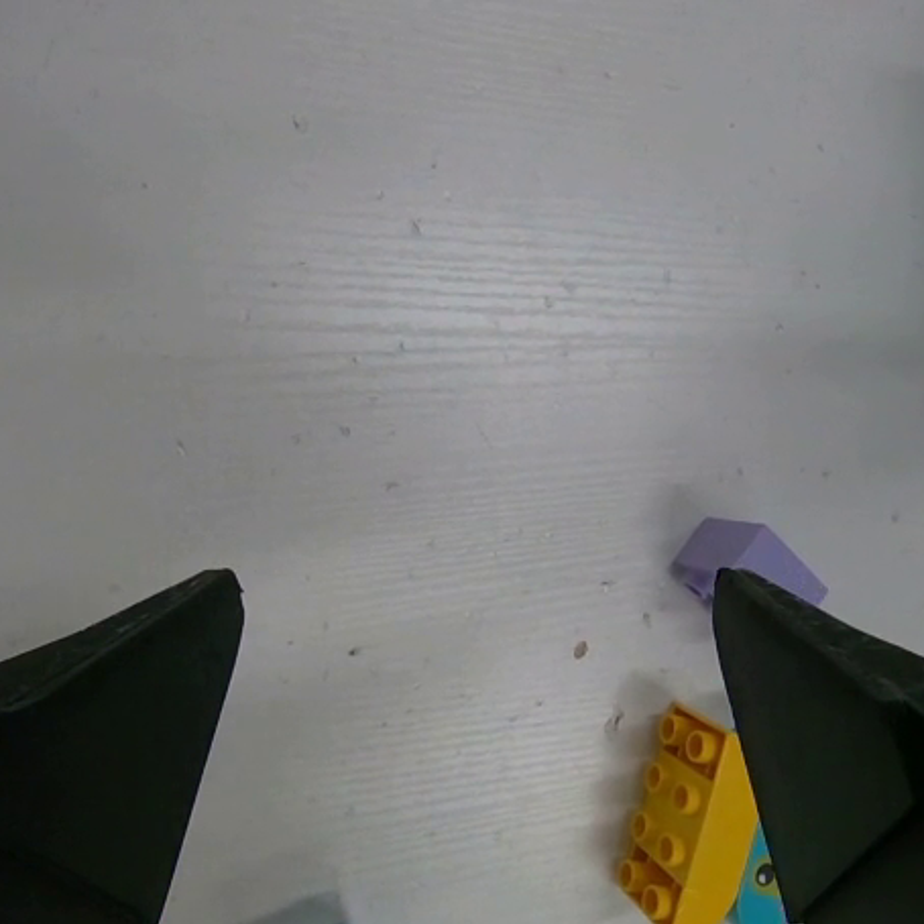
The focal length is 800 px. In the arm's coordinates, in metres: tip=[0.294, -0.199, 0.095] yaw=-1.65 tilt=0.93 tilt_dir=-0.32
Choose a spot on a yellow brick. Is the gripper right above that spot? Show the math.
Yellow brick: at (684, 819)
Going straight down, the gripper lands at: (392, 557)
Error right in the picture ≈ 0.085 m
Error up in the picture ≈ -0.080 m
Picture right, in the arm's axes = (cos(yaw), sin(yaw)) = (cos(-1.65), sin(-1.65)) = (-0.079, -0.997)
Picture up, in the arm's axes = (-sin(yaw), cos(yaw)) = (0.997, -0.079)
Move = error right * picture right + error up * picture up = 0.085 * (-0.079, -0.997) + (-0.080) * (0.997, -0.079) = (-0.086, -0.078) m
Goal = tip + move = (0.294, -0.199) + (-0.086, -0.078) = (0.208, -0.277) m
Length of the move = sqrt((-0.086)^2 + (-0.078)^2) = 0.116 m
Lined up (within 0.02 m)? 0.116 >= 0.02, so no
